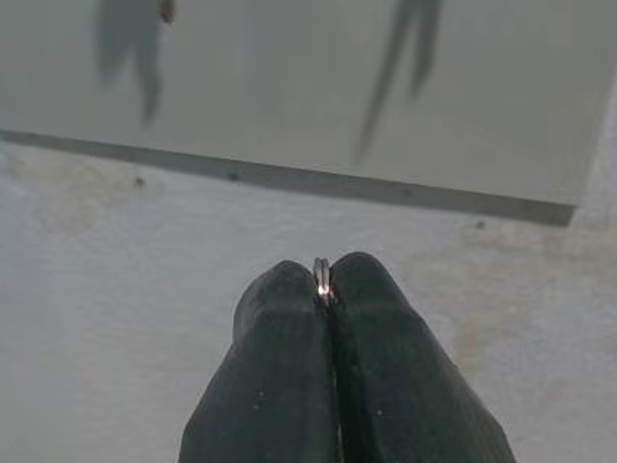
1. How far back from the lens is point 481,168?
Measured from the camera, point 481,168 is 240 millimetres away.
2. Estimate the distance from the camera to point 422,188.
The distance from the camera to point 422,188 comes out to 249 millimetres.
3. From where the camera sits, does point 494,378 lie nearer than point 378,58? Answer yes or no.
No
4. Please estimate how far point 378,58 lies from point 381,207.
The Euclidean distance from point 378,58 to point 381,207 measures 62 millimetres.
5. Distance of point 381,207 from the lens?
The depth of point 381,207 is 256 millimetres.
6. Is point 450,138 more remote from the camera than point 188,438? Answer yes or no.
Yes
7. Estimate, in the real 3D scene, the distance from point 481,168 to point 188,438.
Going straight from point 481,168 to point 188,438 covers 200 millimetres.
